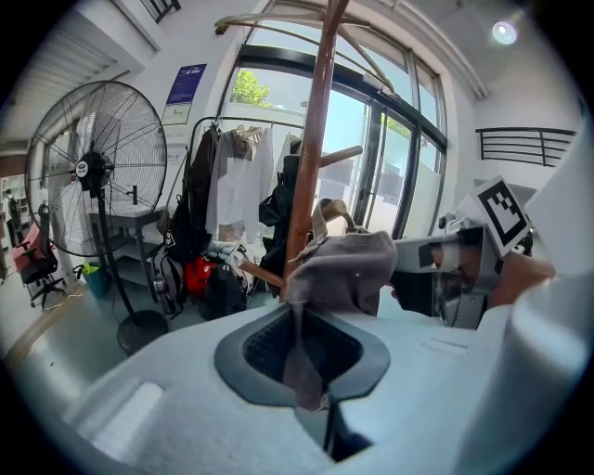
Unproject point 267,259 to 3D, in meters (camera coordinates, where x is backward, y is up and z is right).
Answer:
(-0.233, -0.039, -0.050)

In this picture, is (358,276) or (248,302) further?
(248,302)

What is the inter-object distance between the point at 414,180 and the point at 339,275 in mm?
2284

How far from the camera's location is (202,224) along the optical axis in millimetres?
809

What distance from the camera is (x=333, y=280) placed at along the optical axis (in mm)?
104

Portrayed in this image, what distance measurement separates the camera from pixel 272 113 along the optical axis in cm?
114.8

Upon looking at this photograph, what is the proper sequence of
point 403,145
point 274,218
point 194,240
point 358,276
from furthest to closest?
1. point 403,145
2. point 194,240
3. point 274,218
4. point 358,276

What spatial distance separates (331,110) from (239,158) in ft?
3.822

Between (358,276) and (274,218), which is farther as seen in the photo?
(274,218)

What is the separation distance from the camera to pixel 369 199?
5.093 feet

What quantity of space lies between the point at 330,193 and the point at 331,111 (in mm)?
928

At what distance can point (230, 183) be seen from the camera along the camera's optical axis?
2.969 ft

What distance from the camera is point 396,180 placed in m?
1.558

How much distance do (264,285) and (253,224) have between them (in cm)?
52.0

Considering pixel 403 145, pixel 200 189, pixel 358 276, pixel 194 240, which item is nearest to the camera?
pixel 358 276

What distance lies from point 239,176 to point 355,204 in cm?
125.9

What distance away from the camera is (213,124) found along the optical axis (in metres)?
0.722

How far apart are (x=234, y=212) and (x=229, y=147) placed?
0.473 metres

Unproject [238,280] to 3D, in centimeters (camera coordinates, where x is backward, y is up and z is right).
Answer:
(-93.9, -31.8, -42.3)

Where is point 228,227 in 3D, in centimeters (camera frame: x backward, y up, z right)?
(-172.5, 11.6, -89.2)

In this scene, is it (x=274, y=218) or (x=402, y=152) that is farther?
(x=402, y=152)

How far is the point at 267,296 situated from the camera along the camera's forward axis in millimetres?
1078

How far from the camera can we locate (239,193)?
977 mm
